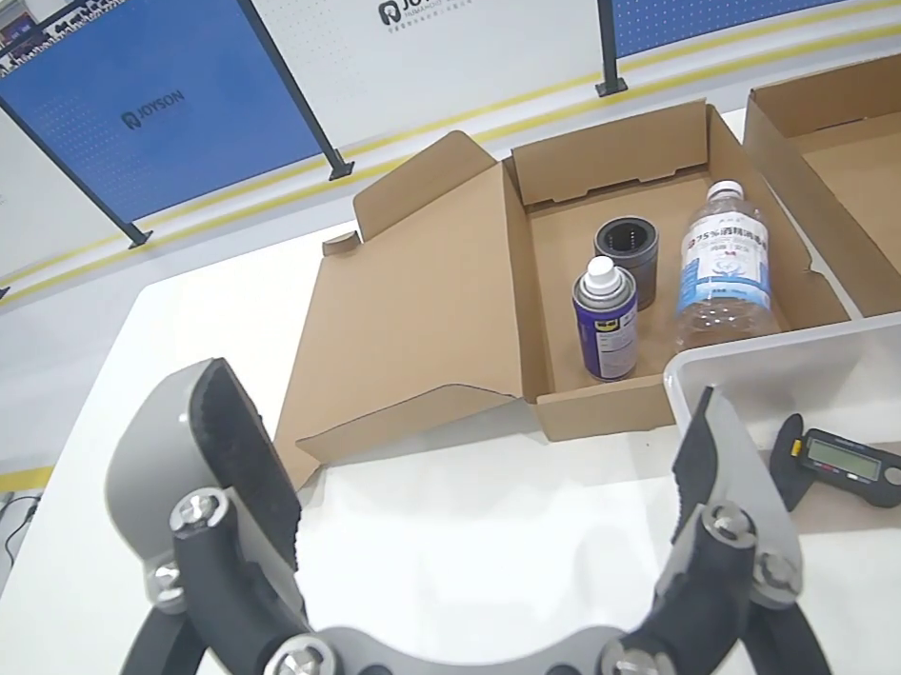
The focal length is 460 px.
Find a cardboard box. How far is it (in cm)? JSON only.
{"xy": [442, 312], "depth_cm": 41.9}
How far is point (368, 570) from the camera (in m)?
0.354
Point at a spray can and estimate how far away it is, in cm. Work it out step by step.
Location: (607, 302)
Opposite edges: (577, 317), (636, 317)
Size in pixels = 636 − 577 = 59 px
Real size ≈ 4.1 cm
Depth = focal length × real size ÷ size in pixels = 460 × 4.1 ÷ 59 = 32.0 cm
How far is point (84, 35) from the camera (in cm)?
200.7
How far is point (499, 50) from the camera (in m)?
2.145
